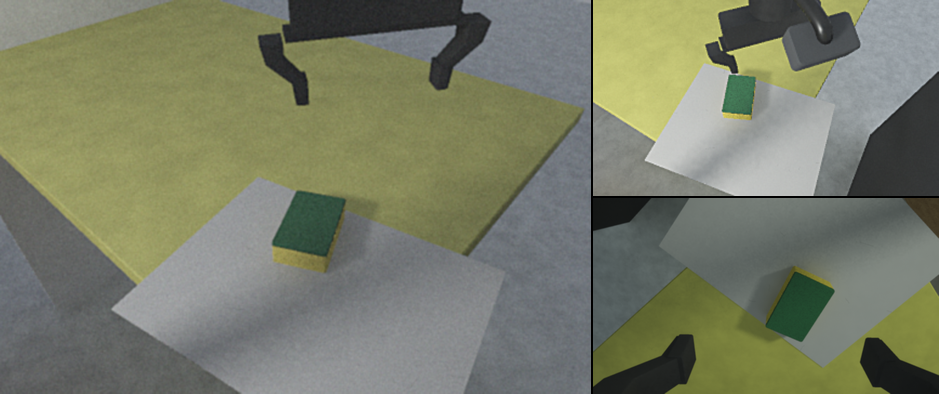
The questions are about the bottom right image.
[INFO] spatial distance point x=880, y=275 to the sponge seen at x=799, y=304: 5.4 inches
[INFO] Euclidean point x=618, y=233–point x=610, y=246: 3.7 inches
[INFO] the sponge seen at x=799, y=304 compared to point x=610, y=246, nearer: the sponge seen at x=799, y=304
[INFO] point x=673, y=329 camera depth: 17.3 inches
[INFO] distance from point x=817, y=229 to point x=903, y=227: 4.9 inches
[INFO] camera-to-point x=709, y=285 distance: 15.8 inches
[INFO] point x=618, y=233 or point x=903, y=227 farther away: point x=618, y=233
